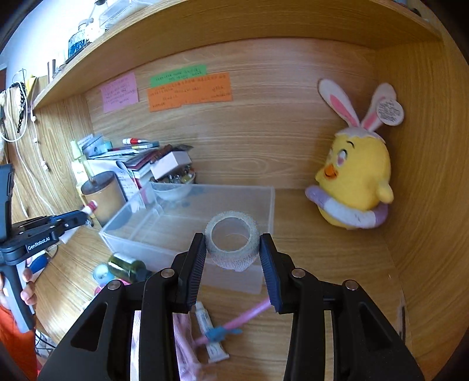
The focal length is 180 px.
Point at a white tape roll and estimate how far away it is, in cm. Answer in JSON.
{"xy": [228, 225], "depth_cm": 13.0}
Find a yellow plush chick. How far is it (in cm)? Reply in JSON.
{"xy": [354, 176], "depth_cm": 22.3}
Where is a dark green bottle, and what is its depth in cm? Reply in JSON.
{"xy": [126, 268], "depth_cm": 21.1}
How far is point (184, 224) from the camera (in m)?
0.350
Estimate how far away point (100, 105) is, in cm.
39.2
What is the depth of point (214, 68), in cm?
30.7
